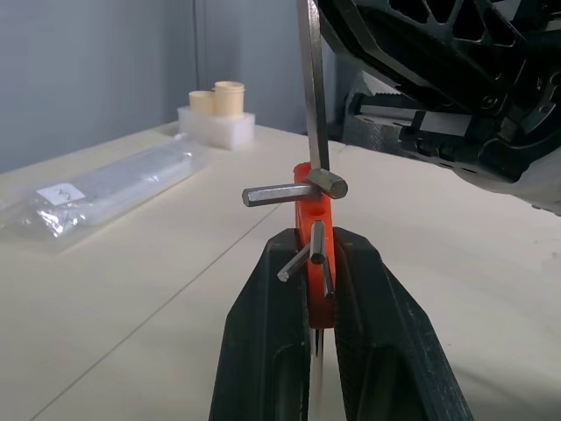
Looking at this photo, what's the depth of the surface at (388, 63) in inches?
Answer: 3.3 inches.
Looking at this photo, what's the depth of the surface at (334, 27) in inches?
Answer: 3.0 inches.
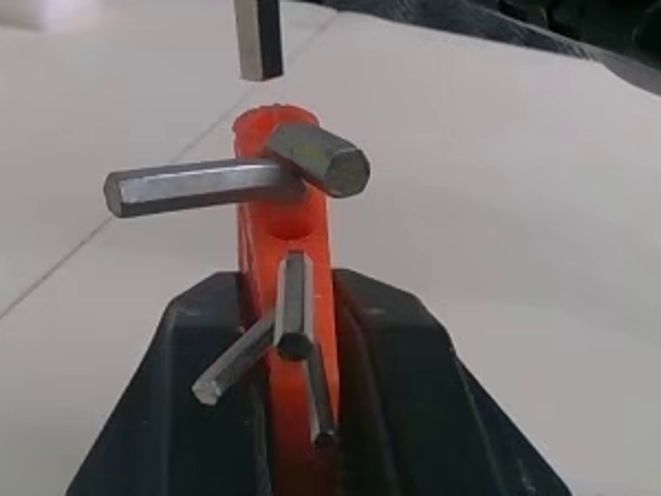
Looking at this photo, what's the depth of the hex key holder at (274, 197) in inches?
Answer: 3.4 inches.
Looking at this photo, what's the depth of the surface at (371, 461) in inches?
Answer: 2.8 inches.
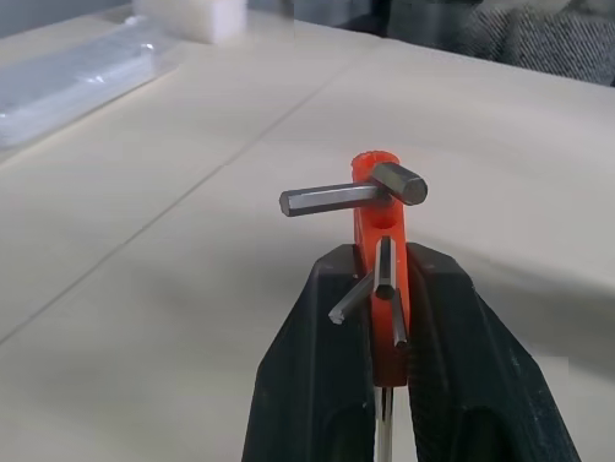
Looking at this photo, what's the depth of the holder at (373, 227) in inches?
Answer: 3.3 inches.
Looking at this photo, what's the depth of the surface at (94, 237) in inches?
Answer: 12.7 inches.
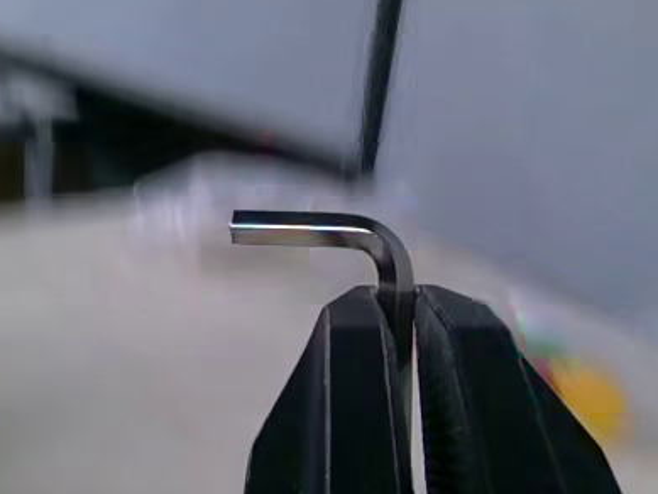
Looking at this photo, what's the depth of the surface at (320, 347) in inches?
Answer: 2.9 inches.
Looking at this photo, what's the depth of the loose hex key at (335, 230) in inches?
Answer: 4.0 inches.
